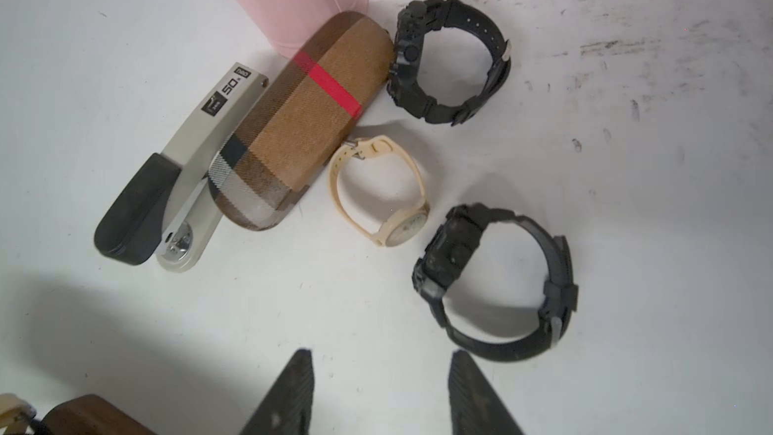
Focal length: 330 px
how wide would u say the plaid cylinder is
Around 5.9cm.

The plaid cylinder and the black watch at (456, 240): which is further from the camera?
The plaid cylinder.

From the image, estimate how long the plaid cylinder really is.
Around 15.6cm.

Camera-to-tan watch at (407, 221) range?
Around 19.2cm.

